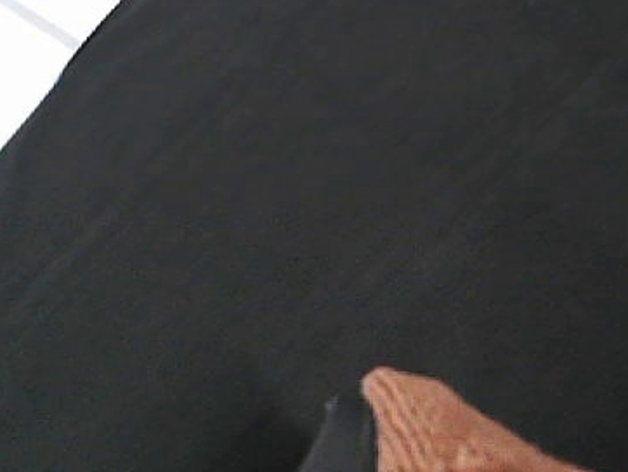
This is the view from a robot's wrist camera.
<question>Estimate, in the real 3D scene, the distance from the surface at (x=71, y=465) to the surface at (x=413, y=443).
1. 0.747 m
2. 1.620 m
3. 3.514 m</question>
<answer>1</answer>
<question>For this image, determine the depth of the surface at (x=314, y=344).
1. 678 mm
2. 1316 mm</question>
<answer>1</answer>
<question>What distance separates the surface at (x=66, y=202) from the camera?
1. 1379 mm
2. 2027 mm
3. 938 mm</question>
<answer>3</answer>
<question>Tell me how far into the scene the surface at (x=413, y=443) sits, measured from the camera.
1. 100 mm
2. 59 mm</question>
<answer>1</answer>
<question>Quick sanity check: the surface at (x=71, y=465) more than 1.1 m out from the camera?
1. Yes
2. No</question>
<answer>2</answer>
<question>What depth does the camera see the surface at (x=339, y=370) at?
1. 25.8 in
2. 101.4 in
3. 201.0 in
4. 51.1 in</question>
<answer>1</answer>
